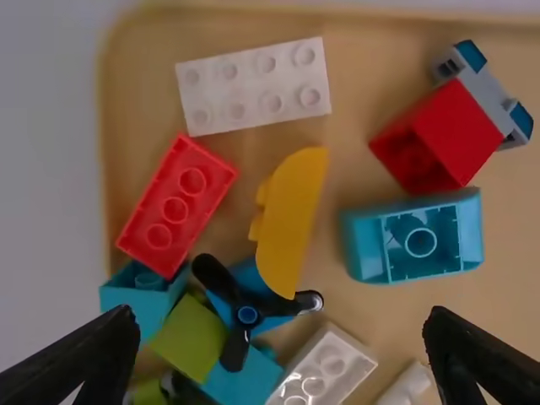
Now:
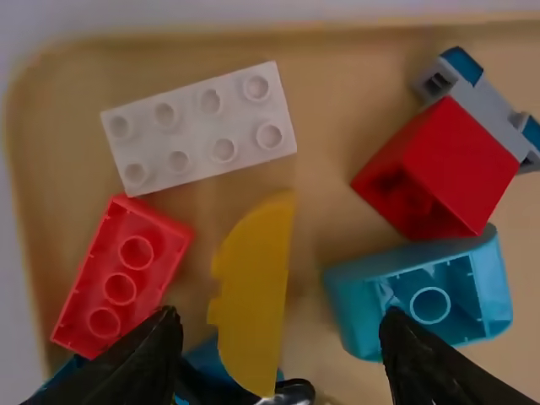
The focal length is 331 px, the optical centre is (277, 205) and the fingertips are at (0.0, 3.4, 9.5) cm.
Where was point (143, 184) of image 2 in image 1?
[205, 126]
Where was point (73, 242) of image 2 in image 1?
[138, 171]
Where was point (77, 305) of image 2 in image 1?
[138, 220]
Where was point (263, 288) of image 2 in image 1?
[296, 214]
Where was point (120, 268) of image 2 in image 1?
[177, 194]
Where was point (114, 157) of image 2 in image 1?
[182, 102]
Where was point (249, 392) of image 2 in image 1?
[276, 294]
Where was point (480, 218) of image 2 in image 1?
[468, 175]
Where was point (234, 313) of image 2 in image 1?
[271, 231]
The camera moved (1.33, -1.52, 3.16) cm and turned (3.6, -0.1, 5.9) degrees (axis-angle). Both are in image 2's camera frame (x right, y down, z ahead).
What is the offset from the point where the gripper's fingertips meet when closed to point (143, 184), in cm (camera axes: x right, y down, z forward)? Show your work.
In image 1: (205, 126)
Lens distortion: small
Corrected for the turn = (205, 126) rotated by (-3.6, 0.1, -5.9) degrees = (200, 155)
Parallax in x = 200 − 143 = 57 px
Pixels from centre = 200 − 277 = -77 px
Depth = (focal length × move right − pixels from centre × move ahead) ÷ parallax = (331 × 1.33 − (-77) × 3.16) ÷ 57 = (440.23 − (-243.32)) ÷ 57 = 683.55 ÷ 57 = 12.0 cm
Right of the camera = (x − centre x) × depth ÷ focal length = (143 − 277) × 12.0 ÷ 331 = -4.9 cm
Down from the camera = (y − centre y) × depth ÷ focal length = (184 − 205) × 12.0 ÷ 331 = -0.8 cm
From the fingertips = (right, down, depth) − fingertips = (-4.9, -0.8, 12.0) − (0.0, 3.4, 9.5) = (-4.9, -4.2, 2.5) cm
Between the fingers? no
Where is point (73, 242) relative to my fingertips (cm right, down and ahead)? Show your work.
In image 1: (138, 171)
Lens distortion: small
Corrected for the turn = (138, 171) rotated by (-3.6, 0.1, -5.9) degrees = (137, 206)
Parallax in x = 137 − 73 = 64 px
Pixels from centre = 137 − 277 = -140 px
Depth = (focal length × move right − pixels from centre × move ahead) ÷ parallax = (331 × 1.33 − (-140) × 3.16) ÷ 64 = (440.23 − (-442.4)) ÷ 64 = 882.63 ÷ 64 = 13.8 cm
Right of the camera = (x − centre x) × depth ÷ focal length = (73 − 277) × 13.8 ÷ 331 = -8.5 cm
Down from the camera = (y − centre y) × depth ÷ focal length = (242 − 205) × 13.8 ÷ 331 = 1.5 cm
From the fingertips = (right, down, depth) − fingertips = (-8.5, 1.5, 13.8) − (0.0, 3.4, 9.5) = (-8.5, -1.9, 4.3) cm
Between the fingers? no
